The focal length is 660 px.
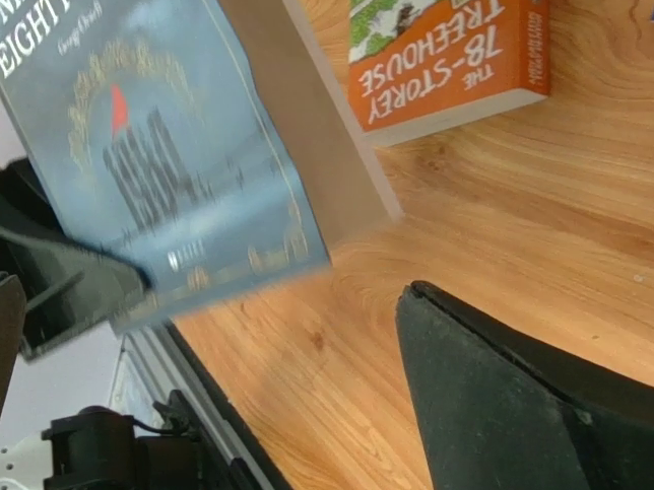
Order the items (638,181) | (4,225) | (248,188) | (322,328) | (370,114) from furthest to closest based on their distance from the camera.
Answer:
(322,328)
(370,114)
(638,181)
(4,225)
(248,188)

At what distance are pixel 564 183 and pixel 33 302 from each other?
0.269 m

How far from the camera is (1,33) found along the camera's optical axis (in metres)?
0.264

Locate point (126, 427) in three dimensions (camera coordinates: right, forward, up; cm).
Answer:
(-18.7, 59.4, -17.1)

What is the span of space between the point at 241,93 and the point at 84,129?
85 millimetres

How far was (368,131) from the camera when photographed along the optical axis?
0.437 metres

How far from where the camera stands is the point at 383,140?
0.454 meters

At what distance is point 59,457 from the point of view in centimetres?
55.5

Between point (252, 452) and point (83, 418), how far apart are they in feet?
0.514

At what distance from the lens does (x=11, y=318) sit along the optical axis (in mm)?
135

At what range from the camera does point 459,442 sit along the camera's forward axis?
11.8cm

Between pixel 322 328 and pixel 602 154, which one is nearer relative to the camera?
pixel 602 154

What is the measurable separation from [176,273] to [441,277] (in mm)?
201

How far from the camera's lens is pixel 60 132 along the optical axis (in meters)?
0.267

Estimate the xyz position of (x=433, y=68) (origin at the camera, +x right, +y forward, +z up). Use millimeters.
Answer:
(60, 398, 104)

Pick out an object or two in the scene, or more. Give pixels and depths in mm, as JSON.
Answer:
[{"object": "slate blue book", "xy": [130, 112], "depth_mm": 245}]

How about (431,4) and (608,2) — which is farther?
(431,4)

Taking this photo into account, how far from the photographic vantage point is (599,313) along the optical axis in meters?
0.331
